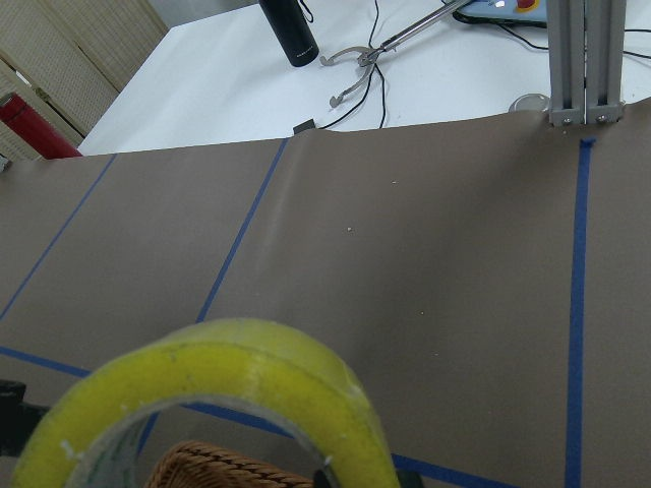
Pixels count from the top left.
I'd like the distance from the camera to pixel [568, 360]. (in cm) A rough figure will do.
38
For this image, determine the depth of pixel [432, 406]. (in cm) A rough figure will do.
40
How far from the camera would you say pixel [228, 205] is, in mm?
675
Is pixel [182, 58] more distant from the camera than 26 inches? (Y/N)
Y.
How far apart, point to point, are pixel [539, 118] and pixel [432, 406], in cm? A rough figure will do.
35
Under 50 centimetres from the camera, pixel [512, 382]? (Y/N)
Y.
